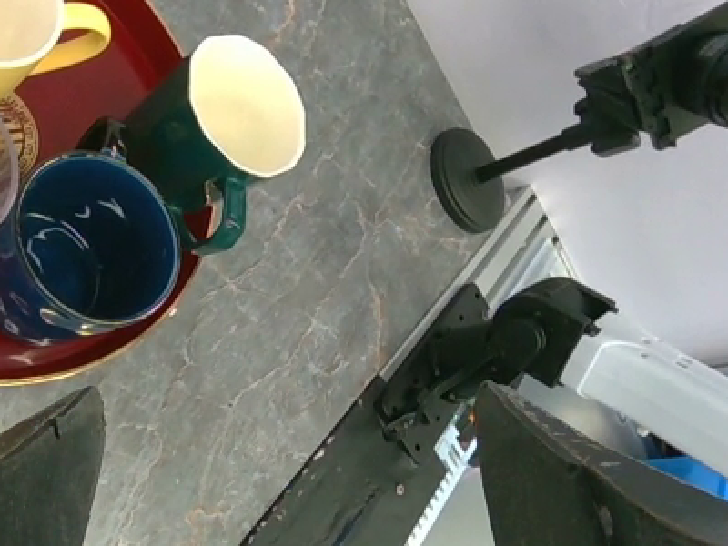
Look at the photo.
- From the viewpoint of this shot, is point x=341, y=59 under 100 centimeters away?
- Yes.
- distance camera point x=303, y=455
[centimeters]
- The camera is 51.6 centimeters from point x=303, y=455.
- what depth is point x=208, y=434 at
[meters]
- It's about 0.461 meters away.
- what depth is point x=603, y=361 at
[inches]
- The camera is 21.2 inches from point x=603, y=361.
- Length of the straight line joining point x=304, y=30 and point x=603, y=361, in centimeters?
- About 37.4 centimeters.
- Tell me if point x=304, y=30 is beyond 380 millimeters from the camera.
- Yes.
